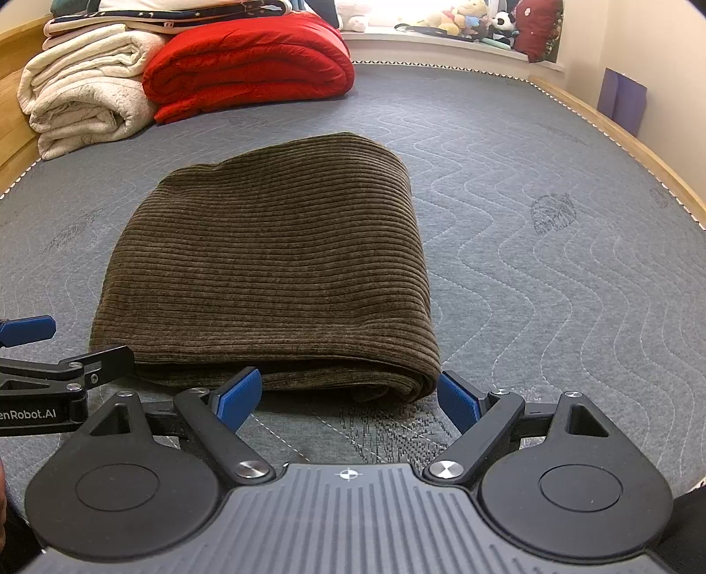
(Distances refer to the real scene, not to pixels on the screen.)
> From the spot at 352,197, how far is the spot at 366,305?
106 millimeters
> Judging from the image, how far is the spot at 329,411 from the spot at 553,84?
1546 millimeters
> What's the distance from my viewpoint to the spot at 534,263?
340 millimeters
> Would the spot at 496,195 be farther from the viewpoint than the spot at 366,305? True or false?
True
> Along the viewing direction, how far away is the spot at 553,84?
1002 millimeters
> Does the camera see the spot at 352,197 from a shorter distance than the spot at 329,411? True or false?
False
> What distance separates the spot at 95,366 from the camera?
176 millimeters
